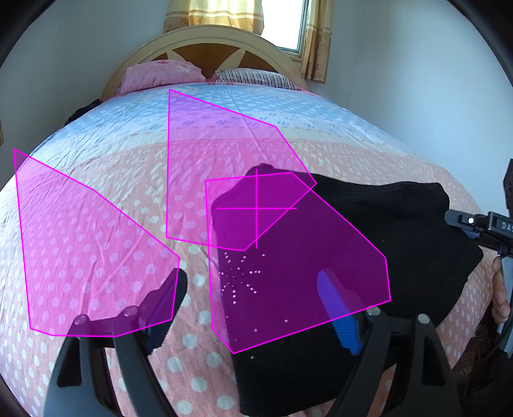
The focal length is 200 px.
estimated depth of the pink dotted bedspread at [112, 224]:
16.6 cm
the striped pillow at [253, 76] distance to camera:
118.6 cm
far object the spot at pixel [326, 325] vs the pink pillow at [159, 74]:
The pink pillow at [159, 74]
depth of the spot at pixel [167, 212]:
18.8 cm
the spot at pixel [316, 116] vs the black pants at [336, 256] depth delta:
45.7 cm
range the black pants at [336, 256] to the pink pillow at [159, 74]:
141.2 cm
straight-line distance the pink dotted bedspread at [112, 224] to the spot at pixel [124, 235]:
2.5 cm
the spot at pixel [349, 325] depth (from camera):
6.2 cm
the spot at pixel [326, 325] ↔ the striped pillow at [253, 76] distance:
156.5 cm
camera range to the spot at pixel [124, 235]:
15.9 cm
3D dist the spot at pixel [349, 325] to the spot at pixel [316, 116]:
66.8 cm
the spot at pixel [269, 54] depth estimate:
128.1 cm
